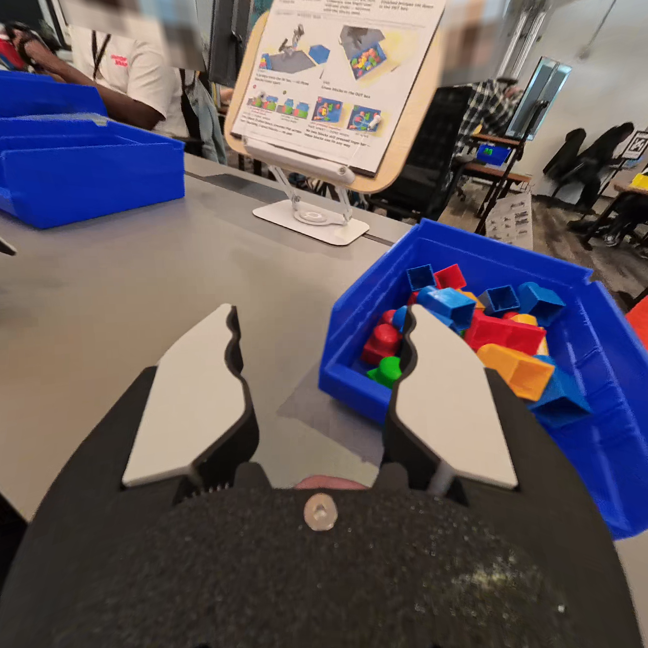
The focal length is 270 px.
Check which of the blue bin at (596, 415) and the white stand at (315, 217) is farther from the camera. the white stand
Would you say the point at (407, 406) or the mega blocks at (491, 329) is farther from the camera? the mega blocks at (491, 329)
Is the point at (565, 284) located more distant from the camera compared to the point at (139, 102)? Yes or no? no
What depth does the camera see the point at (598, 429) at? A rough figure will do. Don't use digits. twenty centimetres
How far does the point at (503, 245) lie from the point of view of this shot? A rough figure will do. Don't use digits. thirty-six centimetres
